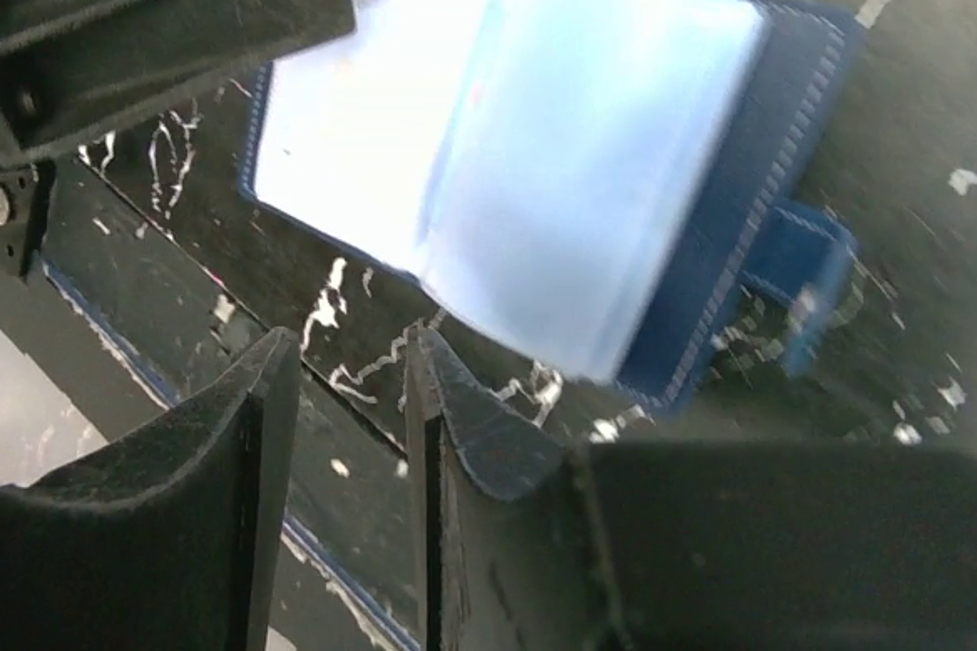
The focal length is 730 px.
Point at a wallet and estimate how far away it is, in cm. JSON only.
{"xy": [539, 144], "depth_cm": 17.9}
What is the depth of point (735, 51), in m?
0.147
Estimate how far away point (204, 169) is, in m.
0.271
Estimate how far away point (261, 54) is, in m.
0.161
